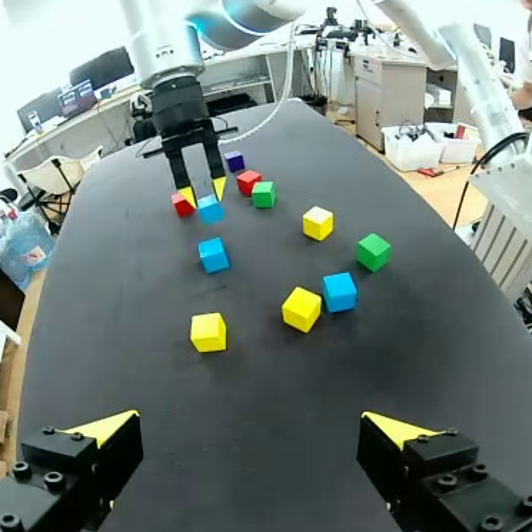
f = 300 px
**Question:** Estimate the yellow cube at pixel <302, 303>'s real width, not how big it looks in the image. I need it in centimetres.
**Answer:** about 3.7 centimetres

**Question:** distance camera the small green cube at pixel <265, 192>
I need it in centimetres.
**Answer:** about 43.5 centimetres

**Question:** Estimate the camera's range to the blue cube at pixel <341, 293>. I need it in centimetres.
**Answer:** about 30.5 centimetres

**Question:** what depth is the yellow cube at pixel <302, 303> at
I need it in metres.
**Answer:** about 0.306 metres

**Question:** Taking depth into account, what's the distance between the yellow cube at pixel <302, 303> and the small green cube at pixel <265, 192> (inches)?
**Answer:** about 8.5 inches

